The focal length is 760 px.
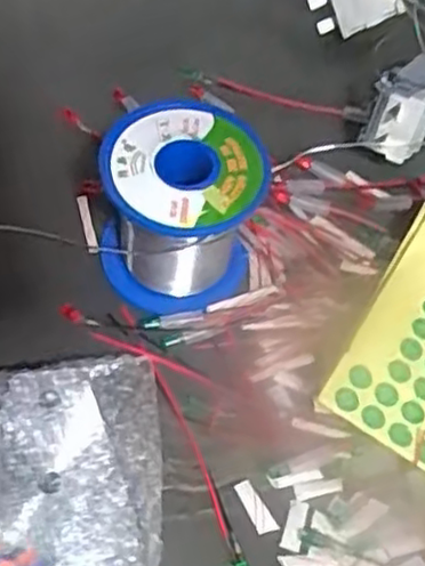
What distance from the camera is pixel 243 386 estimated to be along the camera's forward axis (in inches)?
12.42

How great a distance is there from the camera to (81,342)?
0.311 meters

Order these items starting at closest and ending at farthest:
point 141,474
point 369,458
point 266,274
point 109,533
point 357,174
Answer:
point 109,533 < point 141,474 < point 369,458 < point 266,274 < point 357,174

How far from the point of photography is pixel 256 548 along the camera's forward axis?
276 millimetres

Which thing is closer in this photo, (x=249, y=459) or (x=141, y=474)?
(x=141, y=474)

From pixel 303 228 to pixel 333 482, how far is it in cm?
12.0

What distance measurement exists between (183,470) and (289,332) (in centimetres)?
7.9

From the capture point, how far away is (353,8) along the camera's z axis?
430 millimetres

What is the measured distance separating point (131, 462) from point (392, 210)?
186 mm

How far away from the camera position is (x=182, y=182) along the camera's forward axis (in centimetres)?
29.2

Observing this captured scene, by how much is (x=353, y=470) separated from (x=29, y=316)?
147 millimetres

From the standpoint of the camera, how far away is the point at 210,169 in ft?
0.976

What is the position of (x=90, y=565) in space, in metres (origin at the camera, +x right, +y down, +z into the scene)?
(-0.039, 0.091, 0.237)

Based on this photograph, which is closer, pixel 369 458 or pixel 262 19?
pixel 369 458

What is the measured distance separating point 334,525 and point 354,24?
0.279m

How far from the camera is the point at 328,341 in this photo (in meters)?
0.327

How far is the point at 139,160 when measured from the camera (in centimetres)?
29.6

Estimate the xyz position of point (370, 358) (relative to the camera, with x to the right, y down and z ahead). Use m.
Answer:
(0.063, 0.031, 0.307)

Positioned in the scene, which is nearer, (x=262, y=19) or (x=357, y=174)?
(x=357, y=174)

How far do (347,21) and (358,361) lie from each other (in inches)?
8.57

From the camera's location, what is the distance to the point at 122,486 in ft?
0.850

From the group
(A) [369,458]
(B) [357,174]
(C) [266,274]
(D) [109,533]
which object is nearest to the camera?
(D) [109,533]

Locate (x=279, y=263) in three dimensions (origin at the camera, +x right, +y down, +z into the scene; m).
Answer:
(0.030, -0.009, 0.349)
